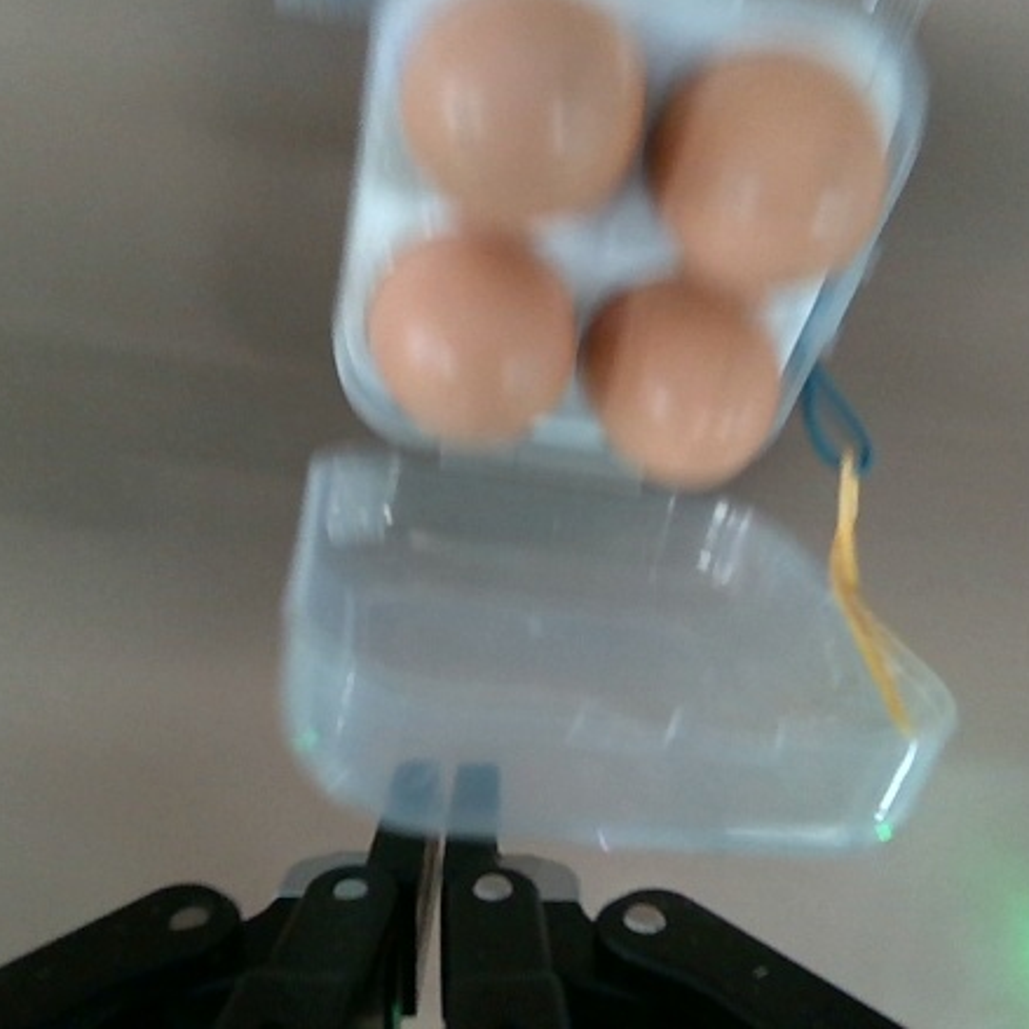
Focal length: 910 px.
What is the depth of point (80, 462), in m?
0.246
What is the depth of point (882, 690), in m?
0.214
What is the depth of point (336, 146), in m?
0.200
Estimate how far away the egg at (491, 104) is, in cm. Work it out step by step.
Real size: about 4.3 cm
Edges: (399, 104), (643, 104)
Size in the image = 643 - 399 = 244 px
Depth = focal length * real size / size in the image = 910 * 4.3 / 244 = 16.0 cm
